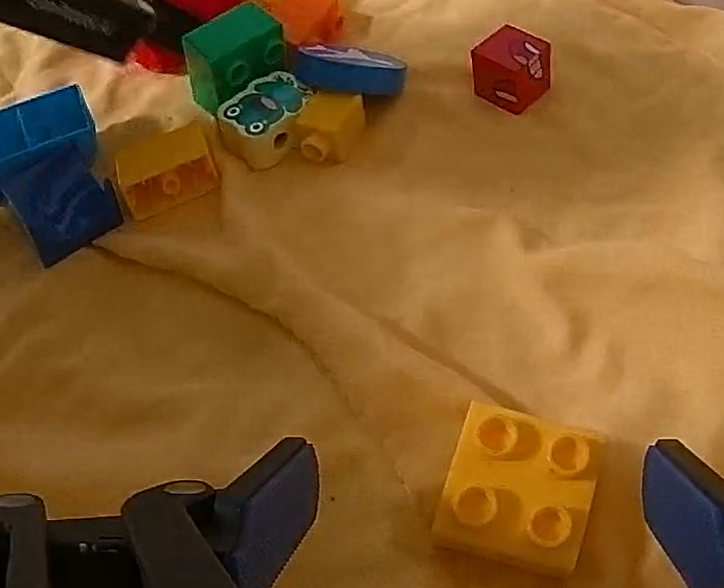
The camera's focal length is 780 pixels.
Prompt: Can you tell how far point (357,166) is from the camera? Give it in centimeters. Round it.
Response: 24 cm.

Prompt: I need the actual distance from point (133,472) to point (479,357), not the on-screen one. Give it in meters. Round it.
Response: 0.09 m.

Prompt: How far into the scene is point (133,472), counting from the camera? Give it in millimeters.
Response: 189 mm.

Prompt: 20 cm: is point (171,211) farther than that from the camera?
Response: Yep.

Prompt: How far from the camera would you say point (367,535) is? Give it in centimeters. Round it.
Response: 17 cm.

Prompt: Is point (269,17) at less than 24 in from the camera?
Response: Yep.

